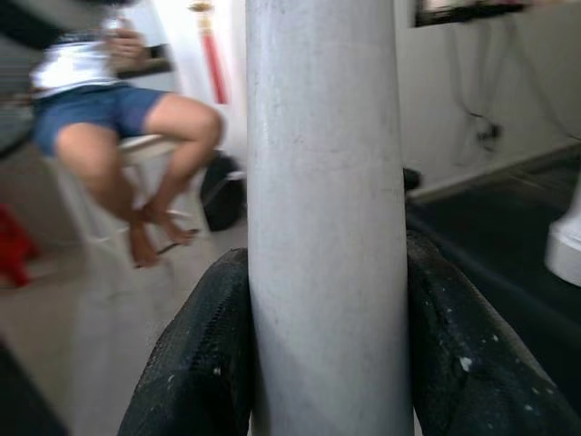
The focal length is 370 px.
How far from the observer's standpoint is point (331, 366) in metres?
0.064

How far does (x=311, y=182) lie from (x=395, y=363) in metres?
0.037

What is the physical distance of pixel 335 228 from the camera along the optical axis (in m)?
0.064

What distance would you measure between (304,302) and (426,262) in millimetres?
27

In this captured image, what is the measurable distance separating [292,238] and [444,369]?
33mm

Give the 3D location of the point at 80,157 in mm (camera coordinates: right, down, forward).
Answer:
(-528, -137, 920)

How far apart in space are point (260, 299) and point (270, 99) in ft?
0.122

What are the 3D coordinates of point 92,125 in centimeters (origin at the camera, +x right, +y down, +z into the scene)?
(-51.9, -22.6, 95.8)

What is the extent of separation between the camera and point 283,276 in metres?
0.066

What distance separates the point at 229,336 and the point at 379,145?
0.043m

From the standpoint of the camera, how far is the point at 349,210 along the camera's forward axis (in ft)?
0.210

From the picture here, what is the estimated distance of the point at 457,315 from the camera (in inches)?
2.39

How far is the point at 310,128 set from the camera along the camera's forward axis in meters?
0.064

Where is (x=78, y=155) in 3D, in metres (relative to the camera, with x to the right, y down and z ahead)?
(-0.533, -0.142, 0.920)

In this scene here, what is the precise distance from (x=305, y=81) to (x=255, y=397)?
0.060m

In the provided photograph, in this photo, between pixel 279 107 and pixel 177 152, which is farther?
pixel 177 152

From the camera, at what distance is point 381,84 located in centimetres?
6.8

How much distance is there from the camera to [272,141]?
0.067 metres

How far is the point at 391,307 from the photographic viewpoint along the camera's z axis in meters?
0.067

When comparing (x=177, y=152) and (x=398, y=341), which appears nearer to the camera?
(x=398, y=341)
